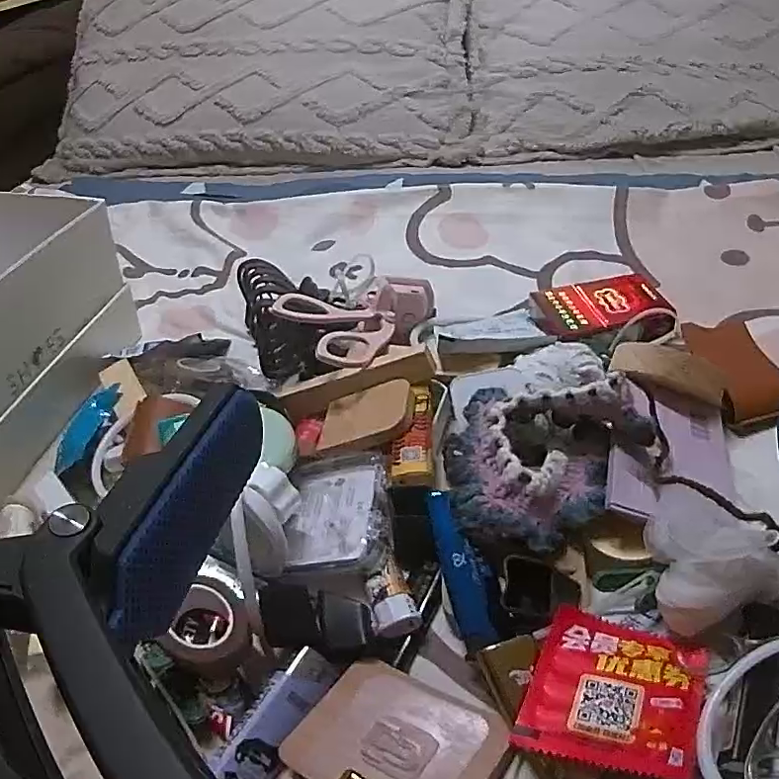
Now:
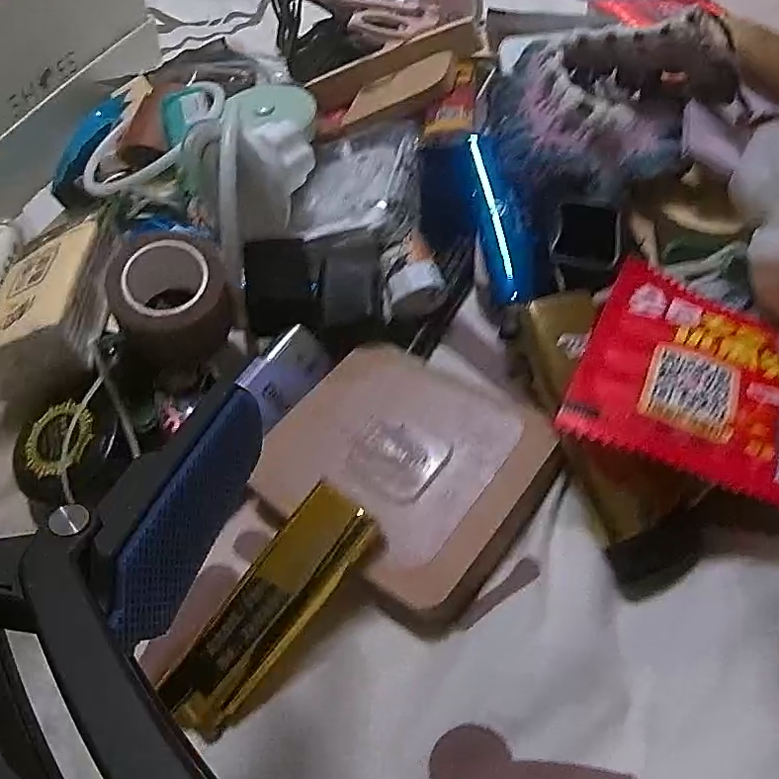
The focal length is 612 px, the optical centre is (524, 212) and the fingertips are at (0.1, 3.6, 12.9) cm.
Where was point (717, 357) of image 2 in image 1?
[628, 678]
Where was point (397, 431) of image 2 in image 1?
[397, 733]
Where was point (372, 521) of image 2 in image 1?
out of view
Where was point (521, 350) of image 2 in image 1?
[482, 671]
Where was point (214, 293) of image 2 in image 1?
[240, 632]
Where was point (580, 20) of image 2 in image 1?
[522, 319]
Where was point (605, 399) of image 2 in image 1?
[543, 723]
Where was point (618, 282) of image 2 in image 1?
[553, 626]
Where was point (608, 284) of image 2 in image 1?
[545, 625]
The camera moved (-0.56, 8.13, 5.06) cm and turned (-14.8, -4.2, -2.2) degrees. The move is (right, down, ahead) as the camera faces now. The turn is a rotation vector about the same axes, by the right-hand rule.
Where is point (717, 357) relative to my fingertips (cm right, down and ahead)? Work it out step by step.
Same point in image 1: (628, 678)
Lens distortion: too large to triangulate
Depth by eye ≈ 15.3 cm
Right of the camera ≈ 5.1 cm
Down from the camera ≈ 3.8 cm
Offset = (right, down, depth) - fingertips = (5.1, 3.8, 15.3) - (0.1, 3.6, 12.9) = (5.0, 0.2, 2.4) cm
Between the fingers? no
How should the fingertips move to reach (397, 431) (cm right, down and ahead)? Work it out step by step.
Same point in image 1: (397, 733)
Lens distortion: too large to triangulate
Depth by eye ≈ 15.6 cm
Right of the camera ≈ -3.4 cm
Down from the camera ≈ 5.9 cm
Offset = (right, down, depth) - fingertips = (-3.4, 5.9, 15.6) - (0.1, 3.6, 12.9) = (-3.5, 2.3, 2.7) cm
Between the fingers? no
